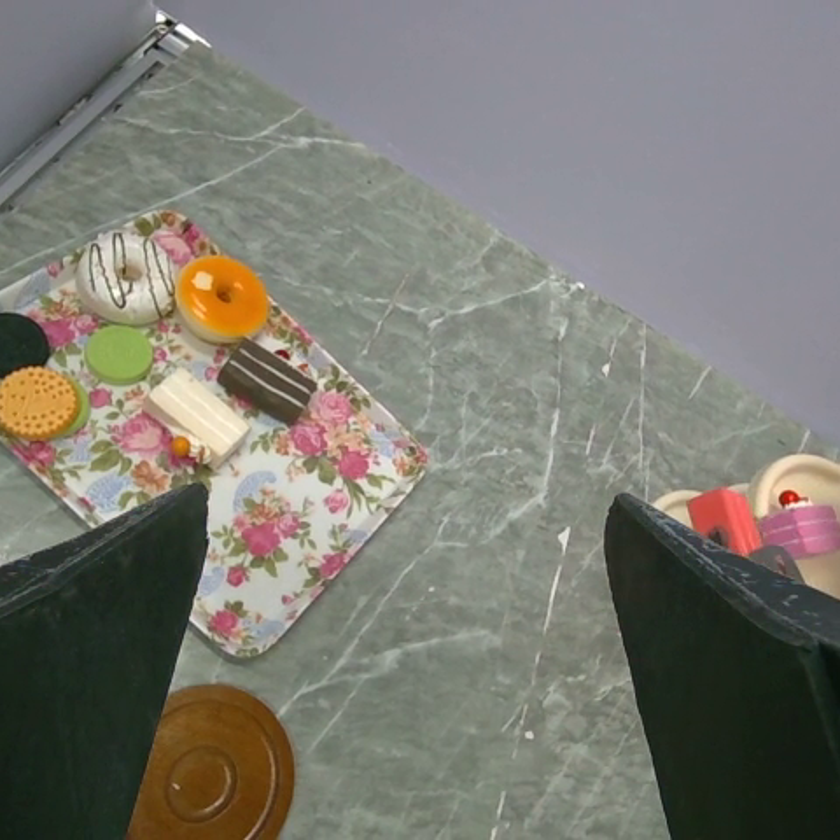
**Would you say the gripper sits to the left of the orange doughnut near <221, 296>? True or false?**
false

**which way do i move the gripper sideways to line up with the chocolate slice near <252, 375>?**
left

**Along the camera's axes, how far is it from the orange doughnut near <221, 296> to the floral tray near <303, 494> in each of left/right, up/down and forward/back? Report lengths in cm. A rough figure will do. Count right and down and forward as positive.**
6, 15, -1

